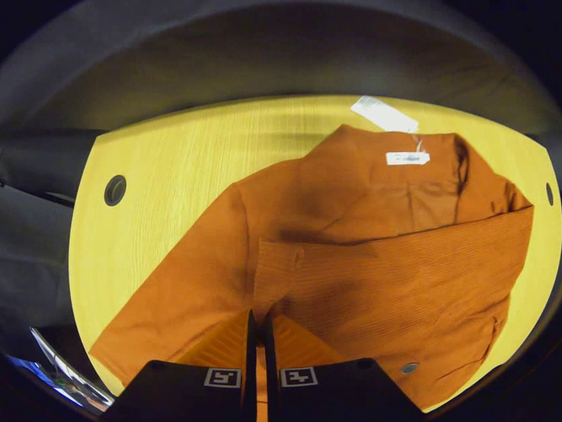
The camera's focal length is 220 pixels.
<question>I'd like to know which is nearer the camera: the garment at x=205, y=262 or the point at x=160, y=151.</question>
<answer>garment at x=205, y=262</answer>
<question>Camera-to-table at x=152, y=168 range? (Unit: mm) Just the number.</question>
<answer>266</answer>
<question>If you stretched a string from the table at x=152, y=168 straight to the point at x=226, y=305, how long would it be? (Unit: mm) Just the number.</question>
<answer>233</answer>
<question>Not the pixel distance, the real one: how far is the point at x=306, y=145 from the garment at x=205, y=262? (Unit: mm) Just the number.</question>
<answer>188</answer>
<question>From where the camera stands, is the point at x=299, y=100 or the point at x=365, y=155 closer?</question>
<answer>point at x=365, y=155</answer>
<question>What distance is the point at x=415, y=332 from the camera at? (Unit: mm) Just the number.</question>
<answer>156</answer>
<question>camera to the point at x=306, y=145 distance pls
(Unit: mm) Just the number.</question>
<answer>242</answer>
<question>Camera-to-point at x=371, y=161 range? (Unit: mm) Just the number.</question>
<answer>217</answer>
